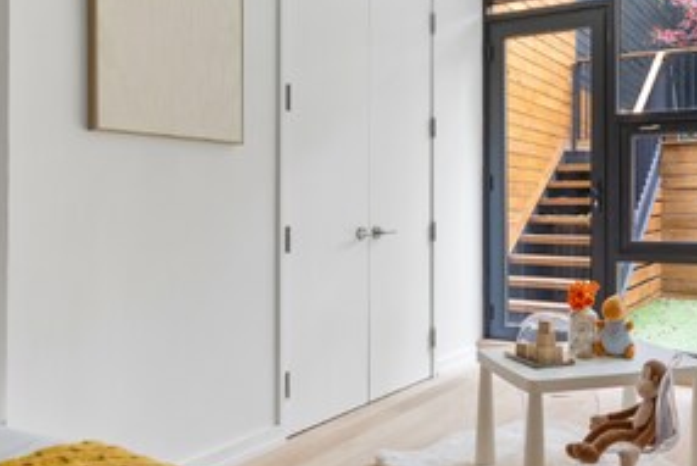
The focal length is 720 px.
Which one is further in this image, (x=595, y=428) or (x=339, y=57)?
(x=339, y=57)

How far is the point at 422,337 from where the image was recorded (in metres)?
4.10

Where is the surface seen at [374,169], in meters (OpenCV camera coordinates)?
(0.15, -0.32, 3.72)

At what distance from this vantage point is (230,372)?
9.77 ft

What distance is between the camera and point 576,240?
14.3 ft

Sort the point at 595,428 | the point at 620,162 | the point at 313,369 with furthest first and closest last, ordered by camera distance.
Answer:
the point at 620,162 → the point at 313,369 → the point at 595,428

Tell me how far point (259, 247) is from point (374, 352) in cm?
98

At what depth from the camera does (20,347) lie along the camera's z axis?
2.38m

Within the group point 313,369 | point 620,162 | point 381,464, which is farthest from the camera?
point 620,162

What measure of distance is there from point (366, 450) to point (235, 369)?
63 cm

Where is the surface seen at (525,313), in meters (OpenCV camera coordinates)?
(1.17, 0.53, 4.60)

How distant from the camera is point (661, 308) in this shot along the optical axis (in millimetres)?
4028

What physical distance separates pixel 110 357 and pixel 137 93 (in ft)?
2.87

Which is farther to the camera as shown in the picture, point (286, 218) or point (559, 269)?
point (559, 269)

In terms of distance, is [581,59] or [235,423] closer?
[235,423]

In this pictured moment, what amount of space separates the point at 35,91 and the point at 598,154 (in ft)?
9.88

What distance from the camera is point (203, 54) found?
110 inches

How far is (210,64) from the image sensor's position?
282 cm

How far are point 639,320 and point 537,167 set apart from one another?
46.2 inches

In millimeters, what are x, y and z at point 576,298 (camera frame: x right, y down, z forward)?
(829, 240, 2512)

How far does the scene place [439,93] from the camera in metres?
4.18

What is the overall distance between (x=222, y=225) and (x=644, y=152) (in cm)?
250

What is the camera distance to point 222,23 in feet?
9.39
